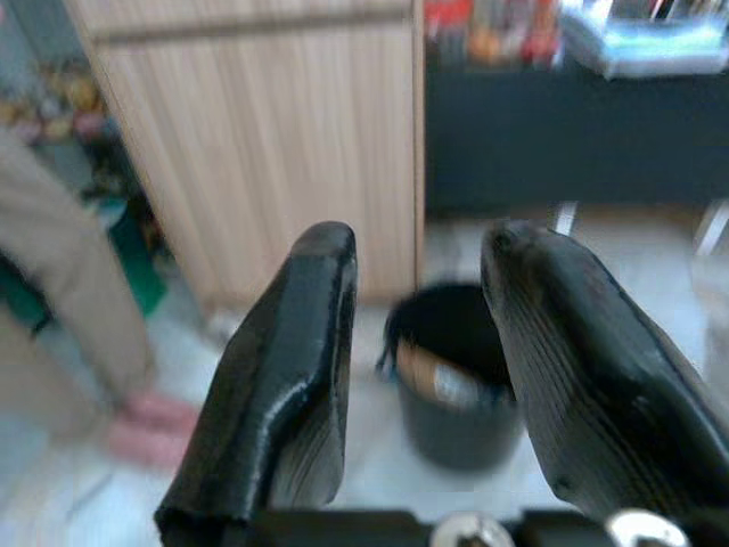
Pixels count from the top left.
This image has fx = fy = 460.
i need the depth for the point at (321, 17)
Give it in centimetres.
73.8 cm
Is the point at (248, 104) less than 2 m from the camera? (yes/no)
yes
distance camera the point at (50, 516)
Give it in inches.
34.5 in
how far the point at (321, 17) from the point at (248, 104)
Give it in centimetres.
20.2 cm
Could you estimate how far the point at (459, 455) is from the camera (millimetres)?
806 mm
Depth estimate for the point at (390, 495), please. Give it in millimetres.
864 mm
